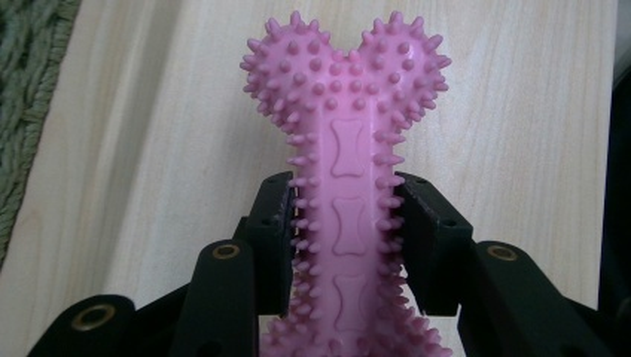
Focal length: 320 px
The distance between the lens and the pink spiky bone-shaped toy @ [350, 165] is 2.9 in.
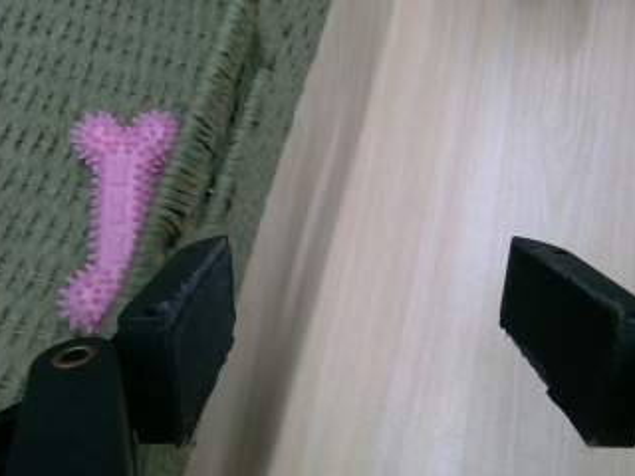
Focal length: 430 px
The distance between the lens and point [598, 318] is 2.8 in.
